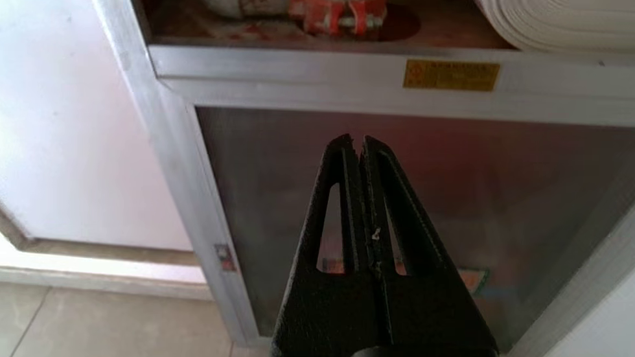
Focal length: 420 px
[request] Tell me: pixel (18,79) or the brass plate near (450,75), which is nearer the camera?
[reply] the brass plate near (450,75)
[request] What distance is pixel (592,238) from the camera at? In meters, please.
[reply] 0.610 meters
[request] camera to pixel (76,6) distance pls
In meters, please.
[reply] 0.638 meters
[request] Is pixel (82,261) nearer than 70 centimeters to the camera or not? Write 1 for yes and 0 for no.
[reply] 0
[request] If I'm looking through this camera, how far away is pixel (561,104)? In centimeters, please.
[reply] 43.6 centimeters
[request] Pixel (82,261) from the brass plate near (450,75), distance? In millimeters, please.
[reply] 1155 millimeters
